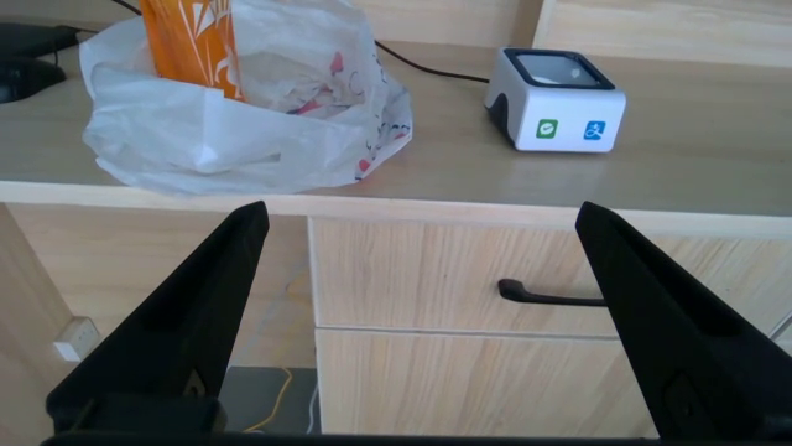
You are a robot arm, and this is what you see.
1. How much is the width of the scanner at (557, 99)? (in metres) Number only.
0.13
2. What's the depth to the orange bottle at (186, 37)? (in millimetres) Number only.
279
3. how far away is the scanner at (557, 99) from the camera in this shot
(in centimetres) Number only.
35
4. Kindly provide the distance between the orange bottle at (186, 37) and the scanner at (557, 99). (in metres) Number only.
0.29
